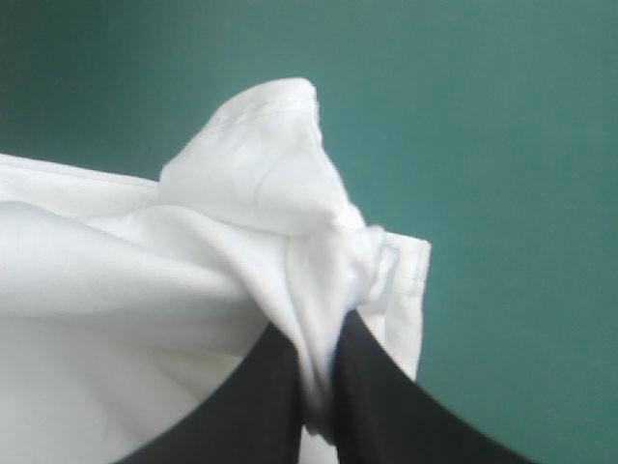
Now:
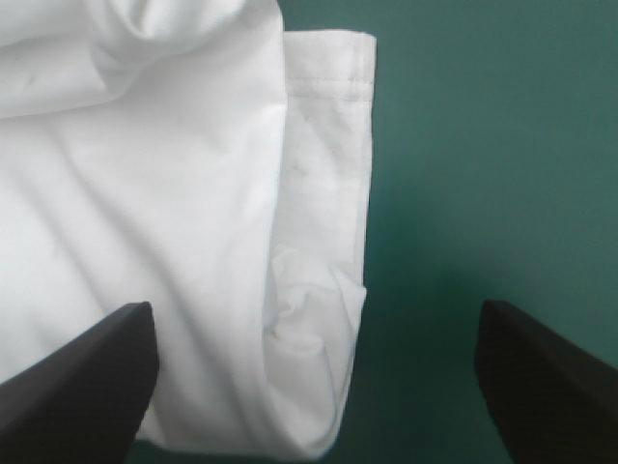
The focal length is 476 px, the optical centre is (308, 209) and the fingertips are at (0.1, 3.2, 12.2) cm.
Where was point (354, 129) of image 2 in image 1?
[411, 321]
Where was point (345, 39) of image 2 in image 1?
[413, 245]
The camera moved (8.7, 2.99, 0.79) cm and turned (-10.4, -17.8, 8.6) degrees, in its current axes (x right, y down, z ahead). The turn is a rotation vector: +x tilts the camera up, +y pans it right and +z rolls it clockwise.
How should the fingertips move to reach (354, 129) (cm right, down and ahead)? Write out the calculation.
Match in image 1: (411, 321)
Lens distortion: small
With the camera's turn undone = (411, 321) rotated by (10.4, 17.8, -8.6) degrees = (589, 211)
Parallax in x = 589 - 354 = 235 px
Pixels from centre = 589 - 308 = 281 px
Depth = (focal length · move right - pixels from centre · move ahead) / parallax = (476 · 8.7 - 281 · 0.79) / 235 = (4141.2 - 221.99) / 235 = 3919.21 / 235 = 16.7 cm
Right of the camera = (x - centre x) · depth / focal length = (354 - 308) · 16.7 / 476 = 1.6 cm
Down from the camera = (y - centre y) · depth / focal length = (129 - 209) · 16.7 / 476 = -2.8 cm
Offset = (right, down, depth) - fingertips = (1.6, -2.8, 16.7) - (0.1, 3.2, 12.2) = (1.5, -6.0, 4.5) cm
Would the fingertips close on that exact spot? no
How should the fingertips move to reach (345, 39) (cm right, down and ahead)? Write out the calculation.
Match in image 1: (413, 245)
Lens distortion: small
With the camera's turn undone = (413, 245) rotated by (10.4, 17.8, -8.6) degrees = (585, 126)
Parallax in x = 585 - 345 = 240 px
Pixels from centre = 585 - 308 = 277 px
Depth = (focal length · move right - pixels from centre · move ahead) / parallax = (476 · 8.7 - 277 · 0.79) / 240 = (4141.2 - 218.83) / 240 = 3922.37 / 240 = 16.3 cm
Right of the camera = (x - centre x) · depth / focal length = (345 - 308) · 16.3 / 476 = 1.3 cm
Down from the camera = (y - centre y) · depth / focal length = (39 - 209) · 16.3 / 476 = -5.8 cm
Offset = (right, down, depth) - fingertips = (1.3, -5.8, 16.3) - (0.1, 3.2, 12.2) = (1.2, -9.0, 4.1) cm
Would the fingertips close on that exact spot? no
